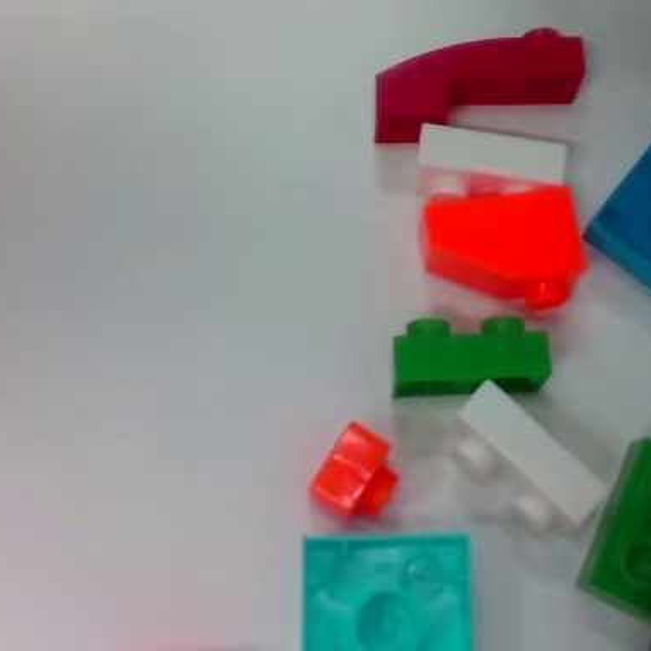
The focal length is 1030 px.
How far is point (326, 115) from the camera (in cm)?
23.5
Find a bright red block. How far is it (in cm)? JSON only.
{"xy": [500, 242], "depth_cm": 21.3}
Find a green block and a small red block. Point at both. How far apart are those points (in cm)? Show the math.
Green block: pixel (648, 522), depth ≈ 20.0 cm
Small red block: pixel (353, 472), depth ≈ 19.6 cm
Gap in the image plane ≈ 5.8 cm
Depth gap = 20.0 - 19.6 = 0.4 cm
Distance = √(gap in the image plane² + depth gap²) = √(5.8² + 0.4²) = 5.8 cm
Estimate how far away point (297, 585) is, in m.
0.20
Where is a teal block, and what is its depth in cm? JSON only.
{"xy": [384, 600], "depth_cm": 19.3}
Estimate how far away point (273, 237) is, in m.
0.22
